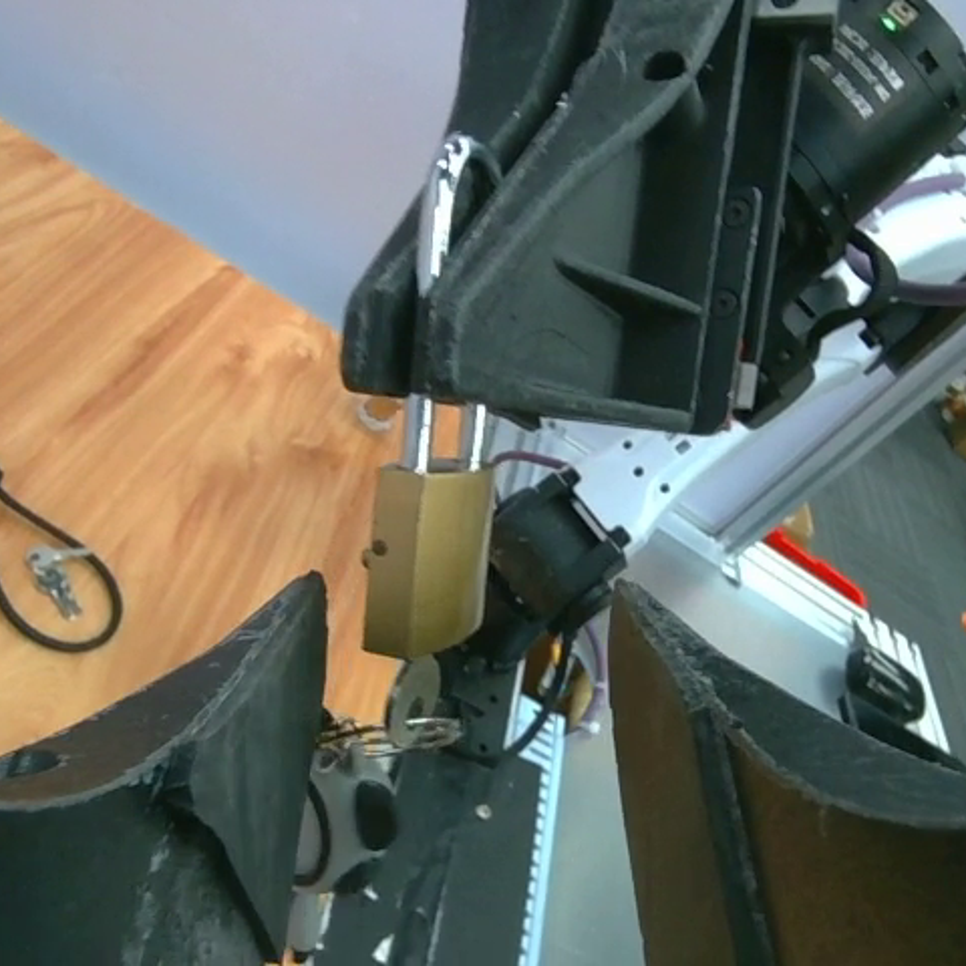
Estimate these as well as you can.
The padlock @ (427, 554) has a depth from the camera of 0.119 meters.
